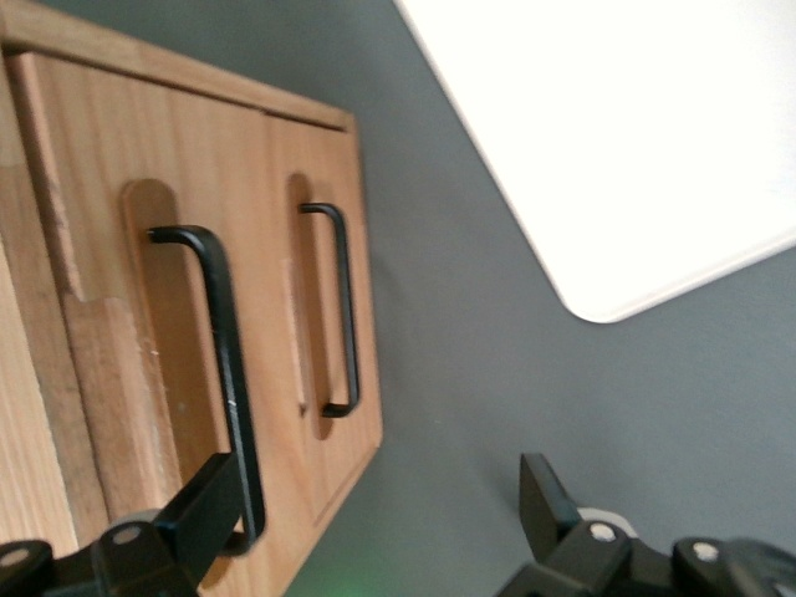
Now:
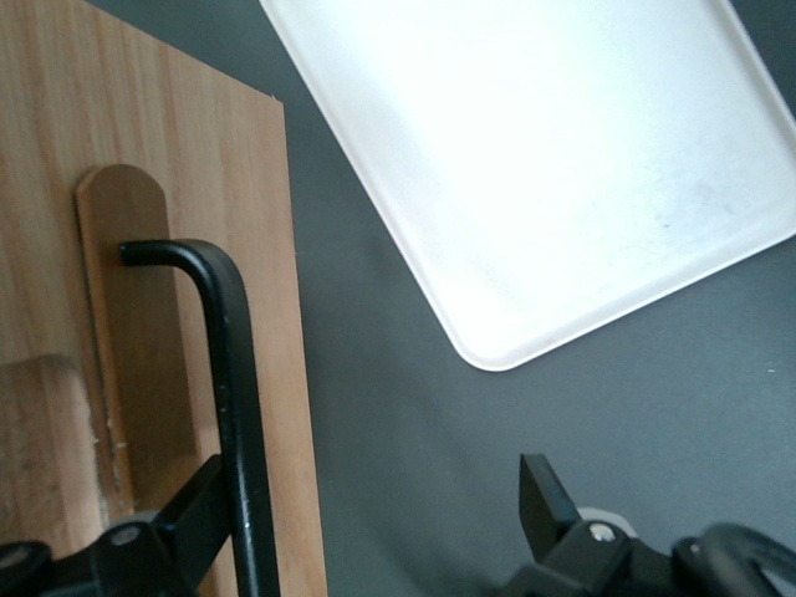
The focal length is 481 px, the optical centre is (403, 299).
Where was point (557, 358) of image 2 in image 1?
[659, 313]
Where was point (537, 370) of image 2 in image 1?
[639, 323]
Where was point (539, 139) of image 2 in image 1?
[655, 112]
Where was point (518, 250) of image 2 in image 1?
[628, 214]
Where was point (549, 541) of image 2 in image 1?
on the gripper
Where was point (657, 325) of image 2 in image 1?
[756, 283]
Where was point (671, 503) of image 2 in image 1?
[757, 442]
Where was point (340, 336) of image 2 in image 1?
[452, 292]
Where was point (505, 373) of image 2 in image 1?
[608, 326]
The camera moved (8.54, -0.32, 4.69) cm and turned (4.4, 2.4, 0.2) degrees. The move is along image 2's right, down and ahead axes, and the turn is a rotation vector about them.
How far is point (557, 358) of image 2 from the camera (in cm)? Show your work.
Match in image 1: (659, 313)
Lens distortion: small
Without the rotation = (659, 313) rotated by (-4.4, -2.4, -0.2) degrees = (635, 349)
Parallax in x = 635 - 557 = 78 px
Pixels from centre = 635 - 403 = 232 px
Depth = (focal length · move right - pixels from centre · move ahead) / parallax = (481 · 8.54 - 232 · 4.69) / 78 = (4107.74 - 1088.08) / 78 = 3019.66 / 78 = 38.7 cm
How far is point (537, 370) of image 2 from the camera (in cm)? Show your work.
Match in image 1: (639, 323)
Lens distortion: small
Without the rotation = (639, 323) rotated by (-4.4, -2.4, -0.2) degrees = (616, 359)
Parallax in x = 616 - 537 = 79 px
Pixels from centre = 616 - 403 = 213 px
Depth = (focal length · move right - pixels from centre · move ahead) / parallax = (481 · 8.54 - 213 · 4.69) / 79 = (4107.74 - 998.97) / 79 = 3108.77 / 79 = 39.4 cm
